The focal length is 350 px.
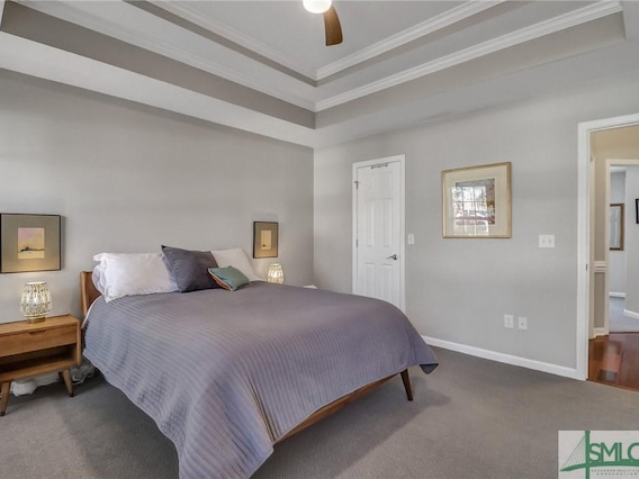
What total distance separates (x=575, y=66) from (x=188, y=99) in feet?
10.3

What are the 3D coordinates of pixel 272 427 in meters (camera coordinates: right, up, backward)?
(-0.21, -0.85, -1.57)

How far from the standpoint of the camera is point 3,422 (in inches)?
86.1

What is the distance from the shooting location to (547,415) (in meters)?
2.33

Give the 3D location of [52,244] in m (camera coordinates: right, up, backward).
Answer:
(-2.13, -0.04, -2.76)

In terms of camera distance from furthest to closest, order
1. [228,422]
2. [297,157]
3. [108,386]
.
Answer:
[297,157]
[108,386]
[228,422]

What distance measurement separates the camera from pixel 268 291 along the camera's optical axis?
3.02 meters

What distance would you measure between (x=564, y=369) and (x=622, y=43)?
248cm

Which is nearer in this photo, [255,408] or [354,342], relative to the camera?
[255,408]

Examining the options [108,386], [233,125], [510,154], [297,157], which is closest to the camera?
[108,386]

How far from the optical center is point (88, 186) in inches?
117

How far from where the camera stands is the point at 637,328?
14.9ft

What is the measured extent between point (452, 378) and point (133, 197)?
326cm

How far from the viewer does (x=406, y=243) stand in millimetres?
4041

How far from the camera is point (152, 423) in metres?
2.19

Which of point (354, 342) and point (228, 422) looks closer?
point (228, 422)

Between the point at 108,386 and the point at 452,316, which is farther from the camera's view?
the point at 452,316

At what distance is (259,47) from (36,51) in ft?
5.29

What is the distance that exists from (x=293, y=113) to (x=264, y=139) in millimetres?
655

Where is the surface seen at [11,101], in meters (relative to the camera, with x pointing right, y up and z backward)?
(-2.33, 1.04, -2.61)

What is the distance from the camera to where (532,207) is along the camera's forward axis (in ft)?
10.5

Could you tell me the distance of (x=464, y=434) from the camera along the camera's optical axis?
2.09 m

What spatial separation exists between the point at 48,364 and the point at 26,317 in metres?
0.39
